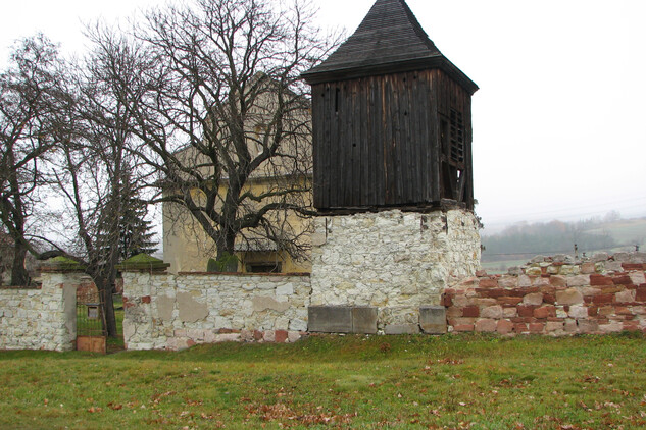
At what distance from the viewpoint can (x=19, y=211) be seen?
1920 cm

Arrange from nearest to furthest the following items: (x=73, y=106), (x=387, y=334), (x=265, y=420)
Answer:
1. (x=265, y=420)
2. (x=387, y=334)
3. (x=73, y=106)

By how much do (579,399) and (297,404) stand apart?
342 cm

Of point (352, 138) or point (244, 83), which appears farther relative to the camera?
point (244, 83)

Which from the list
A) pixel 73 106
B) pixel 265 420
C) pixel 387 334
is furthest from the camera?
pixel 73 106

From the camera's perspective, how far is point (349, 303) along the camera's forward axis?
12.6 m

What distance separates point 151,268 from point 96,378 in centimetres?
464

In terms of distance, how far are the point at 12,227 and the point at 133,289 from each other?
684 cm

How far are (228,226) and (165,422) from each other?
29.5 ft

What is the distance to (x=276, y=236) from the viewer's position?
15.6 m

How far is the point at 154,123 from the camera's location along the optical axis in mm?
15820

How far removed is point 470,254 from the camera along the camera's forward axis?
45.5 ft

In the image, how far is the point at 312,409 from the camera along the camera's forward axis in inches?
294

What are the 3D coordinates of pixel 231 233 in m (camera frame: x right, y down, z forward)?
(-2.50, 0.51, 16.30)

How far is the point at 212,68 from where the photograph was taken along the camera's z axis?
632 inches

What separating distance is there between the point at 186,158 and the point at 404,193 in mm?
7560

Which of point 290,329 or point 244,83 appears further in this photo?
point 244,83

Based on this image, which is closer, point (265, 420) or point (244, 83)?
point (265, 420)

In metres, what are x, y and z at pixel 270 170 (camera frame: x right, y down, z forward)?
(-1.65, -1.41, 18.95)

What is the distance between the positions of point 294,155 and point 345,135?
15.7ft

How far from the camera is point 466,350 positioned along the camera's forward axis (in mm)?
10883

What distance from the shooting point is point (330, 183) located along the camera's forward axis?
43.5 ft

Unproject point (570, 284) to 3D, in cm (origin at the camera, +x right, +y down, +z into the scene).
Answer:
(466, 131, 1125)
